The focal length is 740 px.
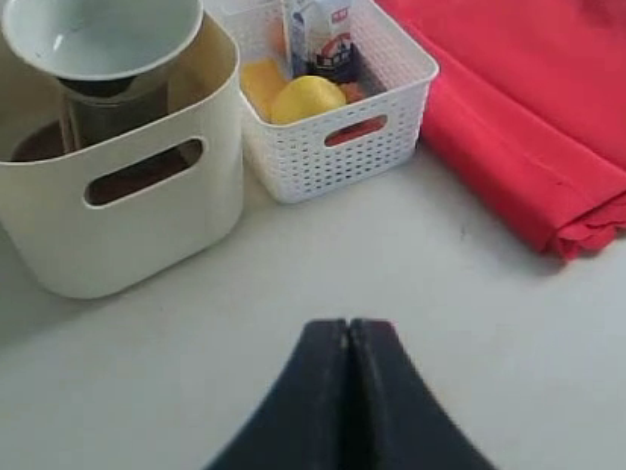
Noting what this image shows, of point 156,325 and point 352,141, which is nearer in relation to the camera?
point 156,325

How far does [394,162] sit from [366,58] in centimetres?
10.2

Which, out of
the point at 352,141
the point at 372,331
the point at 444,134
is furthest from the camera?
the point at 444,134

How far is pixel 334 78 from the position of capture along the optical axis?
644 mm

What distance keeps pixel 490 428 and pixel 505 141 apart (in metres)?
0.247

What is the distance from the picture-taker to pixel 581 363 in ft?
1.566

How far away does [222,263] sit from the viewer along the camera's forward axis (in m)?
0.543

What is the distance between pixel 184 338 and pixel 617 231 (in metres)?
0.321

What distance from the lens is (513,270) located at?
527 millimetres

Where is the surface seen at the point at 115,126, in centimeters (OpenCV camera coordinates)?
(-13.8, -7.6, 52.6)

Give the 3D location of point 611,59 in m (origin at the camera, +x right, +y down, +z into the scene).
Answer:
(0.277, -0.162, 0.673)

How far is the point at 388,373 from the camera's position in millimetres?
97

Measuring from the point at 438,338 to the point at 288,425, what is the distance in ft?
1.375

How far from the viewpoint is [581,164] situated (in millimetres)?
582

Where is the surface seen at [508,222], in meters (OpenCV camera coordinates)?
(0.146, -0.010, 0.553)

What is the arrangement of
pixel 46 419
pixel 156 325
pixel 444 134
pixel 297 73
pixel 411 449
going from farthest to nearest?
1. pixel 297 73
2. pixel 444 134
3. pixel 156 325
4. pixel 46 419
5. pixel 411 449

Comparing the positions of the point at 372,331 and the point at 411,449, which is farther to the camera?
the point at 372,331

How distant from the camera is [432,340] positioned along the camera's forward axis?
493 mm

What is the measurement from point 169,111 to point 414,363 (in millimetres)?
263

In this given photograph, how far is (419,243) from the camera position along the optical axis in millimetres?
547

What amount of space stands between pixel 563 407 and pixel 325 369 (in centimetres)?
40.0

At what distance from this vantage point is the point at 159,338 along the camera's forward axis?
503mm

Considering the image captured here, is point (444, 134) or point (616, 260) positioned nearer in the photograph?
point (616, 260)
